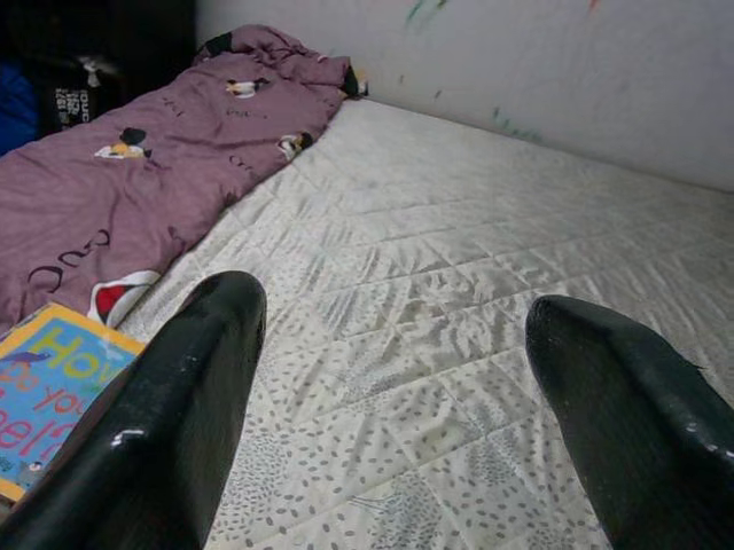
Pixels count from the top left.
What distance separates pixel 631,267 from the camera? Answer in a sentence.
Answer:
Pixel 631,267 lies at roughly 90.9 cm from the camera.
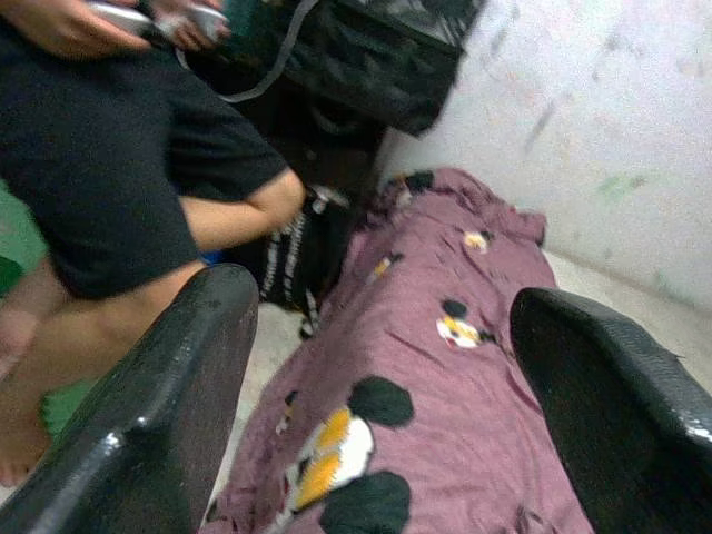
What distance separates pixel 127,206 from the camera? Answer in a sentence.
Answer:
Pixel 127,206 lies at roughly 58.8 cm from the camera.
